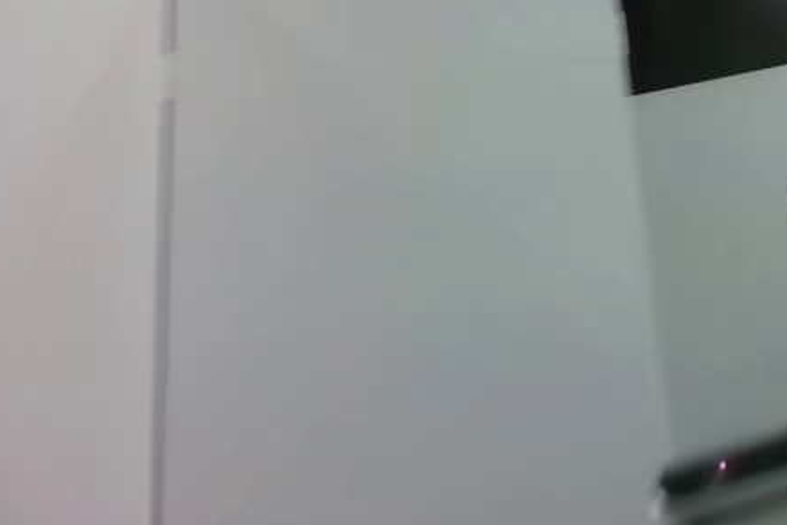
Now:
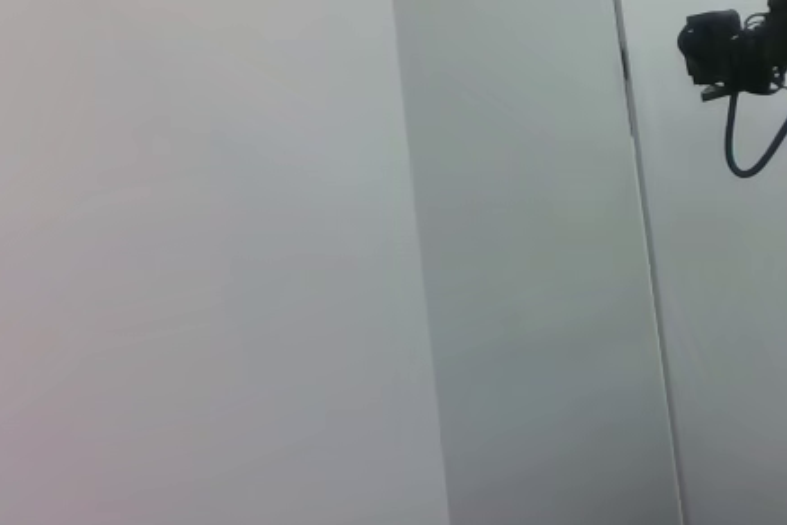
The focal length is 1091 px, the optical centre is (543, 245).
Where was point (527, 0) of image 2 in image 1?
[760, 139]
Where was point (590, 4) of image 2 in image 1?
out of view
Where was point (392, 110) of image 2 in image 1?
[631, 219]
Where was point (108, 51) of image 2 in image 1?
[387, 182]
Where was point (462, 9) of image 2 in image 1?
[697, 152]
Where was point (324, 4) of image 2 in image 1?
[568, 130]
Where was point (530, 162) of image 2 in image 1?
[771, 292]
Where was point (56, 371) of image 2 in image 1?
[342, 460]
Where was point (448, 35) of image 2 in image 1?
[684, 176]
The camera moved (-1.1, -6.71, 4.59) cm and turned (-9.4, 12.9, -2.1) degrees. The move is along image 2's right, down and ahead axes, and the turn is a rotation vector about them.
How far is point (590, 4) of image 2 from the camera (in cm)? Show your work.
Same point in image 1: out of view, so can't triangulate
Depth ~ 150.0 cm
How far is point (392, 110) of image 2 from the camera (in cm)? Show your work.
Same point in image 1: (631, 219)
Lens distortion: small
With the camera's turn undone = (631, 219) rotated by (9.4, -12.9, 2.1) degrees = (387, 35)
Shift in y = 35 - 110 = -75 px
Pixels from centre = 35 - 245 = -210 px
Depth = (focal length * move down - pixels from centre * move ahead) / shift = (1091 * (-6.71) - (-210) * 4.59) / (-75) = (-7320.61 - (-963.9)) / (-75) = -6356.71 / (-75) = 84.8 cm
